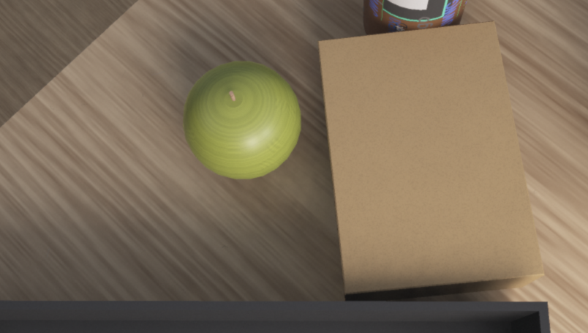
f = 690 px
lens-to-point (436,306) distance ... 401 mm
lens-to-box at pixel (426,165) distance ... 444 mm
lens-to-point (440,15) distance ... 464 mm
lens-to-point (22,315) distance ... 455 mm
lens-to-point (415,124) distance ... 452 mm
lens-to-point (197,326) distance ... 480 mm
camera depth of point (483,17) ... 536 mm
